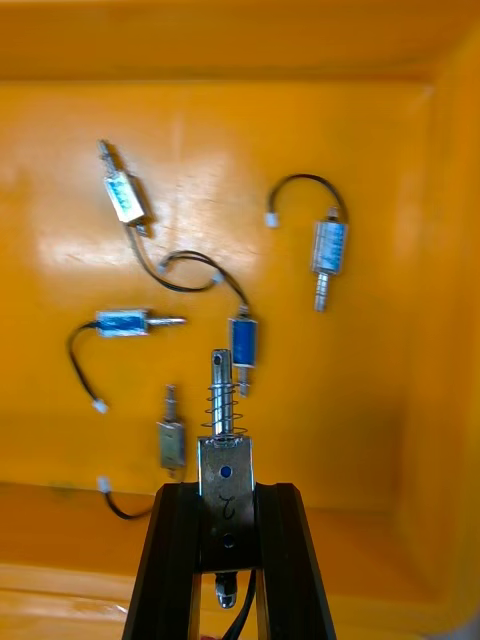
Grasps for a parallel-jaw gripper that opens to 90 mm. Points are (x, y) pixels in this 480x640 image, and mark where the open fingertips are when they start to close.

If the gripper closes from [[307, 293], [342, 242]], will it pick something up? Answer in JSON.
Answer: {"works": false, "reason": "finger_hits_object"}

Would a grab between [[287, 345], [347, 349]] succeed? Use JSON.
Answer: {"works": false, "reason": "misses"}

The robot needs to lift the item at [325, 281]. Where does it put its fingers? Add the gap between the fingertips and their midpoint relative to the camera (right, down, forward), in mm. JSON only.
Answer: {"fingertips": [[294, 262], [353, 272]], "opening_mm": 36, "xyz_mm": [56, -26, 238]}

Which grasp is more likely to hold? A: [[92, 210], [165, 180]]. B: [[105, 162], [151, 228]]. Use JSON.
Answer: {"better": "A", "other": "finger_hits_object"}

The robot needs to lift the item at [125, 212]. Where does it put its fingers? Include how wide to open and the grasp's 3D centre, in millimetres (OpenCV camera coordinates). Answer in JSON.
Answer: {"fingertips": [[99, 201], [150, 175]], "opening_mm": 36, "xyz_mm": [-66, -76, 244]}

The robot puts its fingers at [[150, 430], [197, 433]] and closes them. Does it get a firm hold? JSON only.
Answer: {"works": true}

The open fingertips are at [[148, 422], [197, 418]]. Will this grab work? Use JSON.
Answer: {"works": true}

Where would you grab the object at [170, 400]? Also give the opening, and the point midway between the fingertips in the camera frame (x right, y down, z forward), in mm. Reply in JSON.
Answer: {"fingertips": [[146, 431], [202, 433]], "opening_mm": 38, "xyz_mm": [-37, 80, 259]}

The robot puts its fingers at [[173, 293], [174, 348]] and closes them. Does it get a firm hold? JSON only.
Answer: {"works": false, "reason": "slips"}

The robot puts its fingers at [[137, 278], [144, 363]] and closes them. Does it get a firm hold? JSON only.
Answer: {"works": true}

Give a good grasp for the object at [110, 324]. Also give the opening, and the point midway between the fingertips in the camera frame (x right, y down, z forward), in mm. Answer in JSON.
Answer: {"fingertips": [[143, 293], [145, 348]], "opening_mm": 36, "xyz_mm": [-55, 7, 252]}

